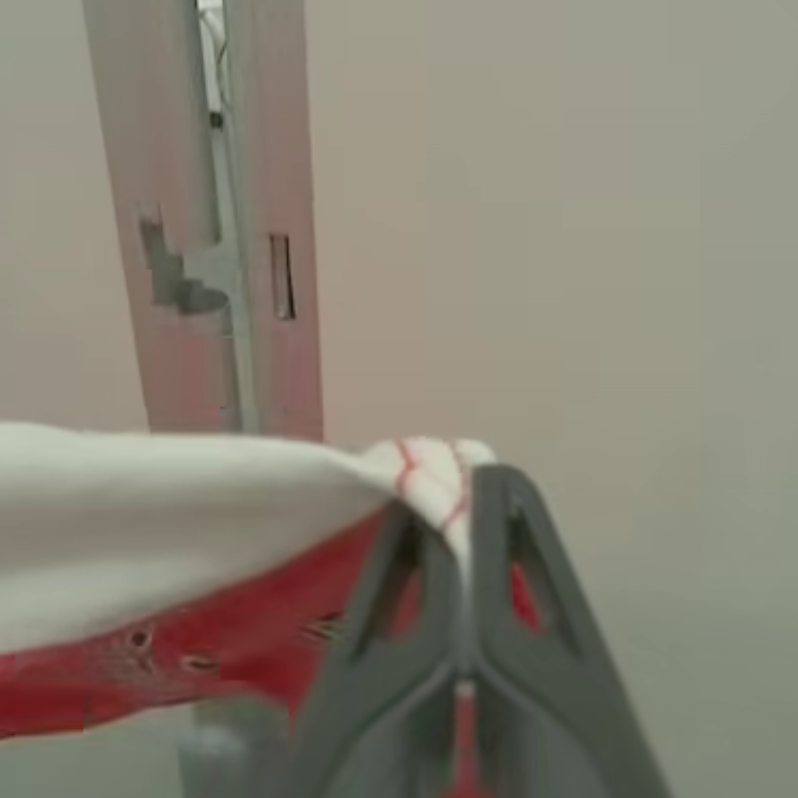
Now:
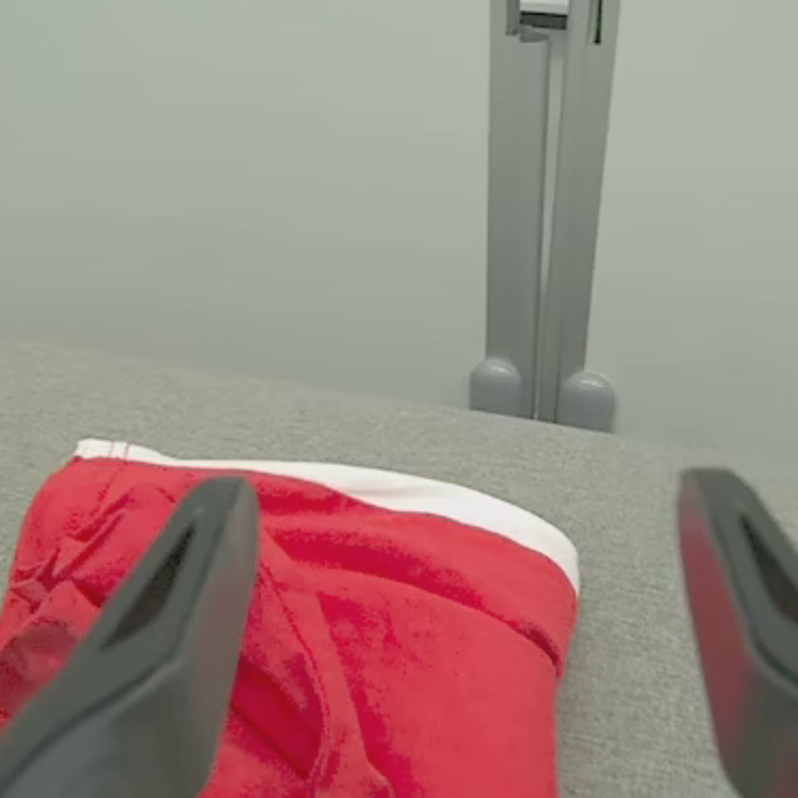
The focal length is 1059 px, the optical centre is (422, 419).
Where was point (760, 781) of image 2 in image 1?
on the gripper
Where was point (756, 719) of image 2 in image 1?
on the gripper
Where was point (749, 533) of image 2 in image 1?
on the gripper
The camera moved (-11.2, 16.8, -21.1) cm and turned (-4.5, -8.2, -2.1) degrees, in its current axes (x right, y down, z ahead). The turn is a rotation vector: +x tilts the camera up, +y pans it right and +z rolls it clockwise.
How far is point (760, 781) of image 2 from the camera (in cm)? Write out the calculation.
Same point in image 1: it moves with the camera, so can't triangulate
Estimated depth ≈ 8.4 cm
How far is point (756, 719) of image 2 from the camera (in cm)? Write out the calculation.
Same point in image 1: it moves with the camera, so can't triangulate
Estimated depth ≈ 8.4 cm
